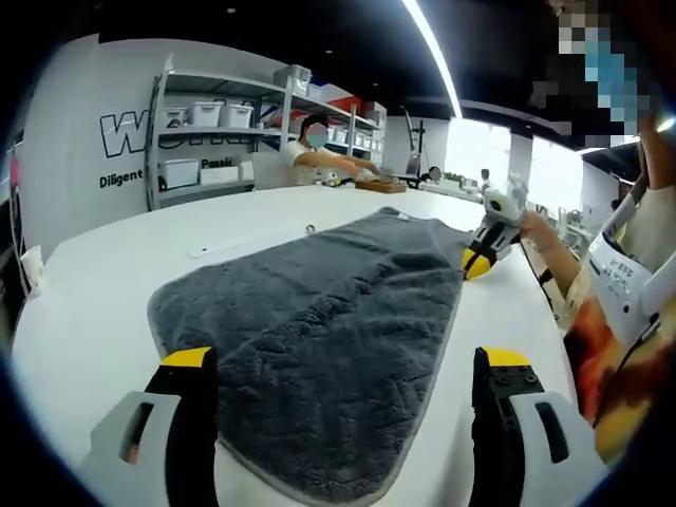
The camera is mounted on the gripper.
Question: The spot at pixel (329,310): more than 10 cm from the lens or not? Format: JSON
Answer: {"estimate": true}

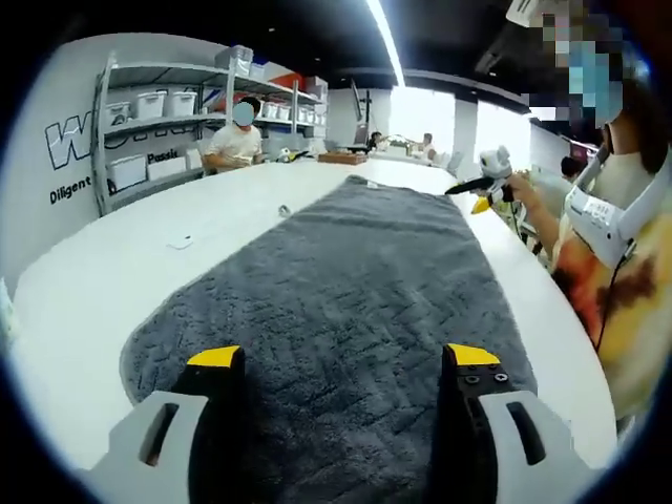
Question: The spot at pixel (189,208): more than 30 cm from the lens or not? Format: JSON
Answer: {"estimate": true}

